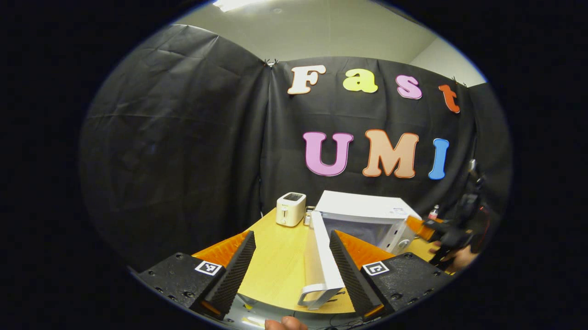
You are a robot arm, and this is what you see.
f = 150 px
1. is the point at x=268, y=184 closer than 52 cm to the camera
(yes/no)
no
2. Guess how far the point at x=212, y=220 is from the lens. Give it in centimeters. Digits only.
64.3
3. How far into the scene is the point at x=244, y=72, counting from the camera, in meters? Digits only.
0.738
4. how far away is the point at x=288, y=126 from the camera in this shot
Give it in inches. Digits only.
36.8
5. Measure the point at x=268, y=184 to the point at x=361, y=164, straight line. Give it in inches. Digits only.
23.8
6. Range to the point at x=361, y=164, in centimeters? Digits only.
77.7
